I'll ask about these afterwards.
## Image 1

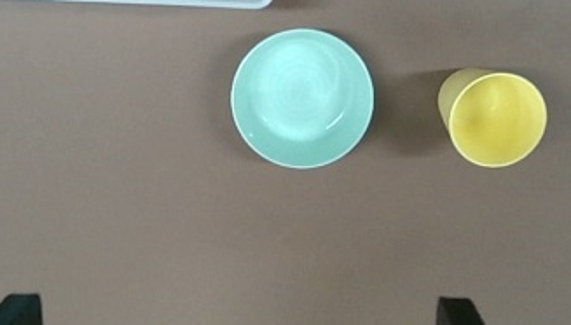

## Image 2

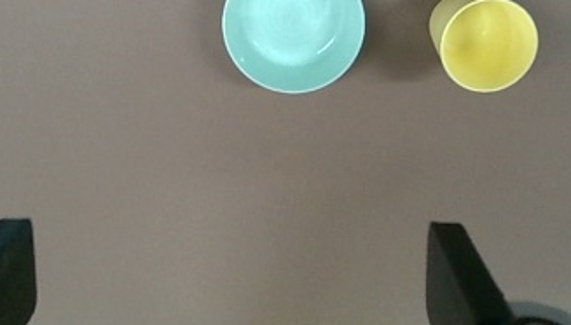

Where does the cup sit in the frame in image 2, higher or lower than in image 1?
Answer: higher
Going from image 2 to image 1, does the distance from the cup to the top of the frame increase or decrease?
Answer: increase
